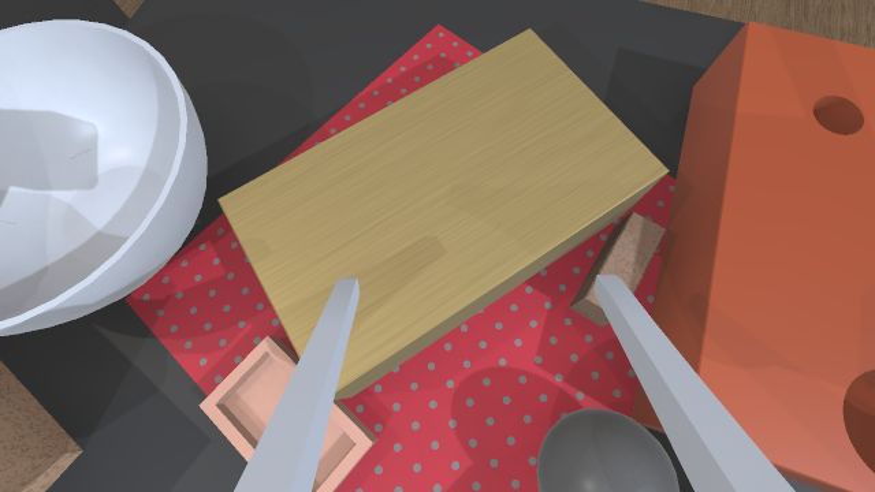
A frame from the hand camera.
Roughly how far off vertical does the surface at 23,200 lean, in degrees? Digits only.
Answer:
50
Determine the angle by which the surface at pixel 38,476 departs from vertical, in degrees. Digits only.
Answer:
0
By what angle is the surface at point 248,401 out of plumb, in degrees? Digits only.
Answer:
90
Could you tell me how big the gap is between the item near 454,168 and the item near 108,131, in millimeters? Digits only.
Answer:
13
